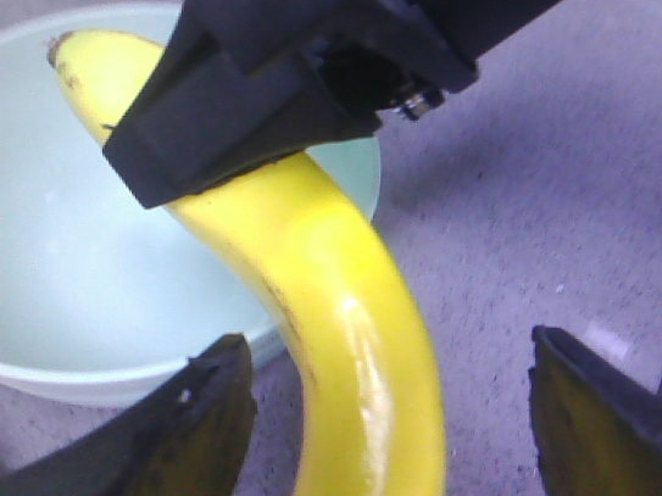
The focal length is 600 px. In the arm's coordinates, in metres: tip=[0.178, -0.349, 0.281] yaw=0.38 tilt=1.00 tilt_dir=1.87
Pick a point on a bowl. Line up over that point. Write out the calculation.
Bowl: pixel (73, 256)
Where the gripper would land: (369, 446)
Gap right in the image ≈ -0.131 m
Gap up in the image ≈ 0.121 m
Image right, in the arm's axes = (cos(yaw), sin(yaw)) = (cos(0.38), sin(0.38)) = (0.929, 0.371)
Image up, in the arm's axes = (-sin(yaw), cos(yaw)) = (-0.371, 0.929)
Move = gap right · image right + gap up · image up = -0.131 · (0.929, 0.371) + 0.121 · (-0.371, 0.929) = (-0.167, 0.064) m
Target = tip + move = (0.178, -0.349) + (-0.167, 0.064) = (0.011, -0.285) m
Length of the move = √((-0.167)² + 0.064²) = 0.179 m
Lined up already (within 0.02 m)? 0.179 ≥ 0.02, so no
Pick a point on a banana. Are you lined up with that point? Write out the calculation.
Banana: pixel (355, 329)
Where the gripper would land: (369, 446)
Gap right in the image ≈ -0.005 m
Gap up in the image ≈ 0.026 m
Image right, in the arm's axes = (cos(yaw), sin(yaw)) = (cos(0.38), sin(0.38)) = (0.929, 0.371)
Image up, in the arm's axes = (-sin(yaw), cos(yaw)) = (-0.371, 0.929)
Move = gap right · image right + gap up · image up = -0.005 · (0.929, 0.371) + 0.026 · (-0.371, 0.929) = (-0.014, 0.022) m
Target = tip + move = (0.178, -0.349) + (-0.014, 0.022) = (0.164, -0.327) m
Length of the move = √((-0.014)² + 0.022²) = 0.026 m
Lined up (within 0.02 m)? 0.026 ≥ 0.02, so no
